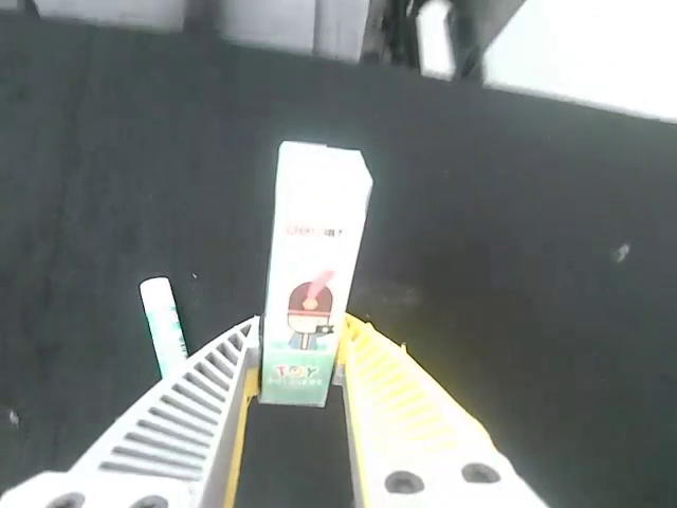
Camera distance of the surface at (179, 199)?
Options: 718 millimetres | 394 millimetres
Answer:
394 millimetres
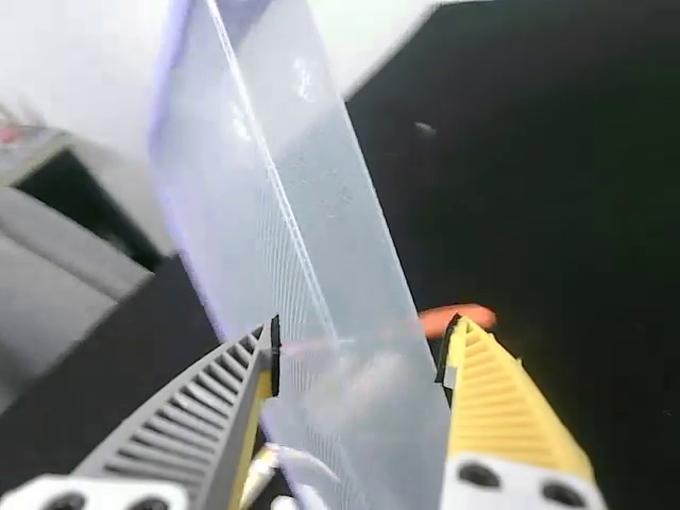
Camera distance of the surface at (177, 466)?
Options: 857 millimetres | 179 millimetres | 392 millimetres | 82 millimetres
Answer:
82 millimetres
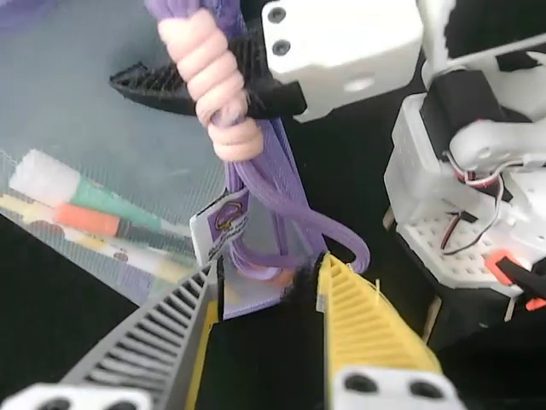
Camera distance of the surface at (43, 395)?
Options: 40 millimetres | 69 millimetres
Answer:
69 millimetres
